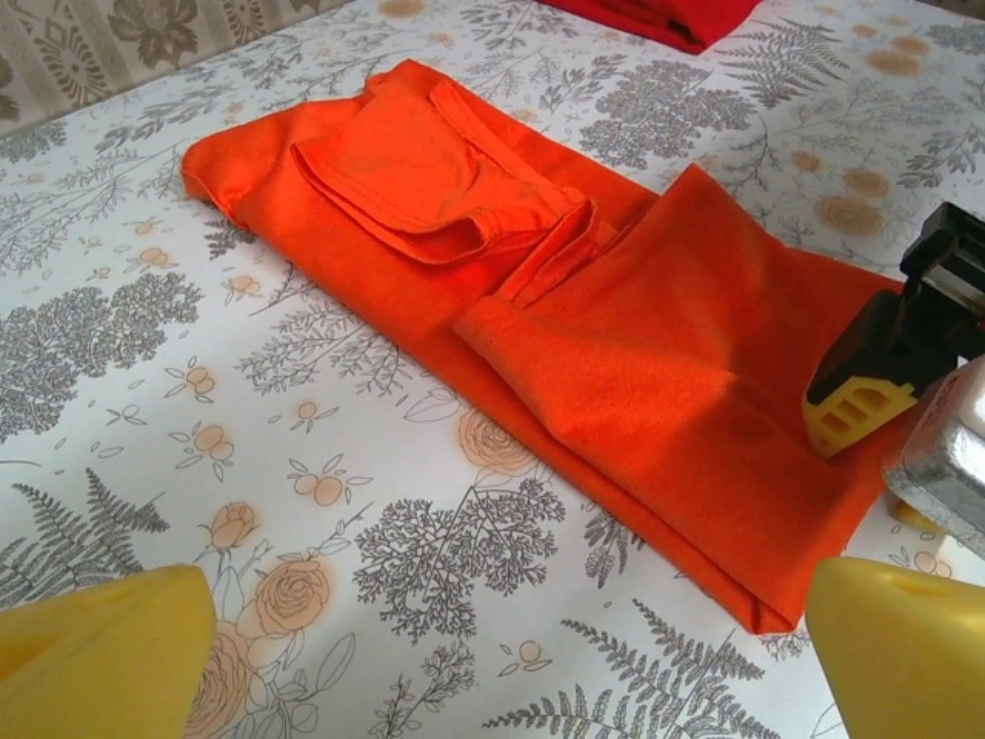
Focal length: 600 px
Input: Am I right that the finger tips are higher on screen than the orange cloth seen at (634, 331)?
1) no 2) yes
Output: 1) no
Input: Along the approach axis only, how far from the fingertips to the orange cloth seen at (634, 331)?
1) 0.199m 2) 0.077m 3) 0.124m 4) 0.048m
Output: 1) 0.199m
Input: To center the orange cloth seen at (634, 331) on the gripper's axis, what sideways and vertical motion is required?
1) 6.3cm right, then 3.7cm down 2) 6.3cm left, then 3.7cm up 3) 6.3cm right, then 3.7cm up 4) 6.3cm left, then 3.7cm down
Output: 1) 6.3cm right, then 3.7cm down
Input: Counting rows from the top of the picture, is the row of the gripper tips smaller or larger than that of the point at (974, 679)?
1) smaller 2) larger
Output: 1) smaller
